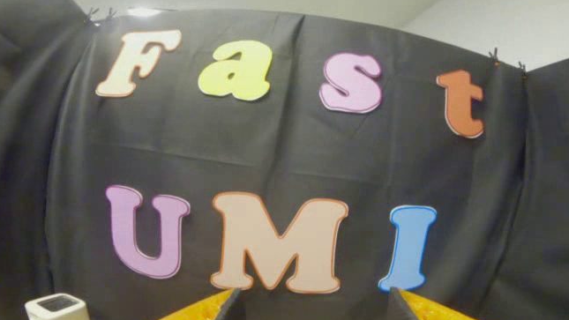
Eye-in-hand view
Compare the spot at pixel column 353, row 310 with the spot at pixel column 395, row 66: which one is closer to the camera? the spot at pixel column 353, row 310
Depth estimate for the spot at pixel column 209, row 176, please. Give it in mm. 779 mm
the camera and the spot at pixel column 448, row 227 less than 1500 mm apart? yes
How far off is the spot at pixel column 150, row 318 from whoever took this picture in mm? 710 mm
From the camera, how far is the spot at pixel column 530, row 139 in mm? 814 mm
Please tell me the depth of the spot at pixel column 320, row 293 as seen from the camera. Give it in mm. 731 mm
